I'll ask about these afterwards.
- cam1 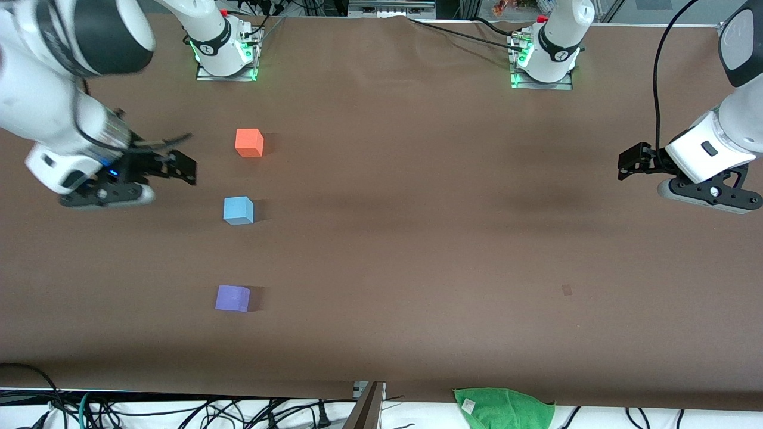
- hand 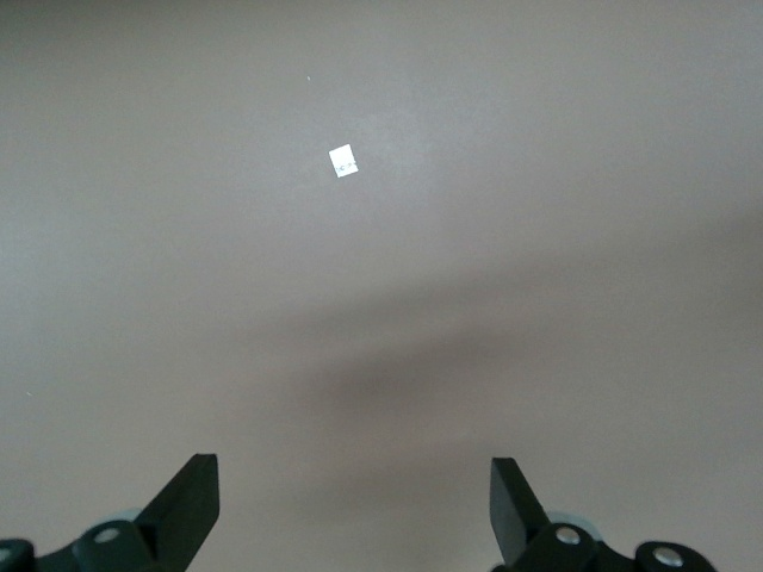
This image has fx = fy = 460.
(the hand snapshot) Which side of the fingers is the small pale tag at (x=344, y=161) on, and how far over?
left: 0.035 m
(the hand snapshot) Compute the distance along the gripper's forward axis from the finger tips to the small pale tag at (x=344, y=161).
0.349 m
